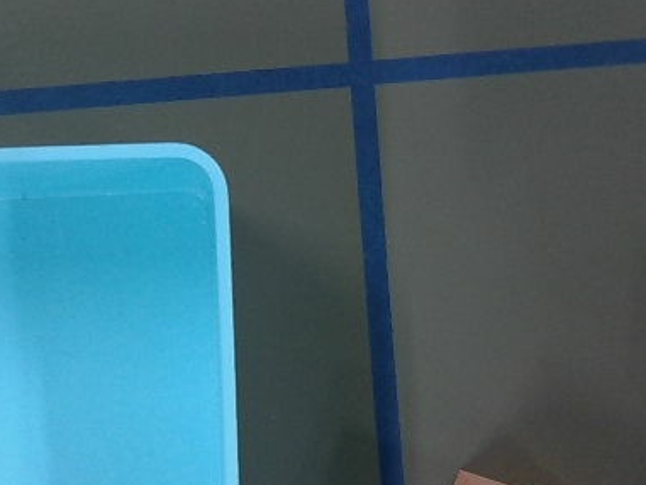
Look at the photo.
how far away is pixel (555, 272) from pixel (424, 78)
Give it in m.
0.099 m
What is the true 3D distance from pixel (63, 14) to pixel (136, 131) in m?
0.056 m
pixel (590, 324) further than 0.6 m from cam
No
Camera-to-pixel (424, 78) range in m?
0.334 m
